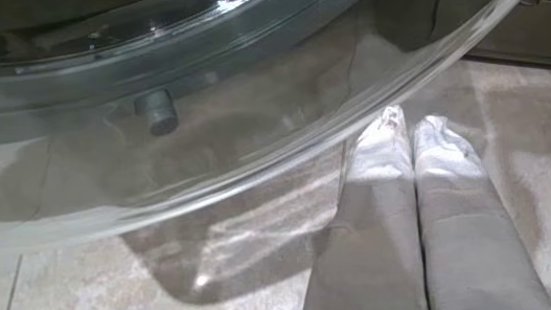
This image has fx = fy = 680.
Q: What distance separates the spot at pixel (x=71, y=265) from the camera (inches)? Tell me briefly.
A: It's about 30.1 inches away.
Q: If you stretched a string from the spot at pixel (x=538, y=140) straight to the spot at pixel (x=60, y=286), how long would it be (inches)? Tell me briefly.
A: They're about 22.3 inches apart.
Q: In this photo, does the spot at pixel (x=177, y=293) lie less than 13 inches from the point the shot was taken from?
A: no
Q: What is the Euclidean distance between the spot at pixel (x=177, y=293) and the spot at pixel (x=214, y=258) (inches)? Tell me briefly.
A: It comes to 2.2 inches.
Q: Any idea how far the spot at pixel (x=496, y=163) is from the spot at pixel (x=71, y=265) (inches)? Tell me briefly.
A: Estimated: 19.3 inches.
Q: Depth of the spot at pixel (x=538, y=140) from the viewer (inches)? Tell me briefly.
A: 30.5 inches or so.
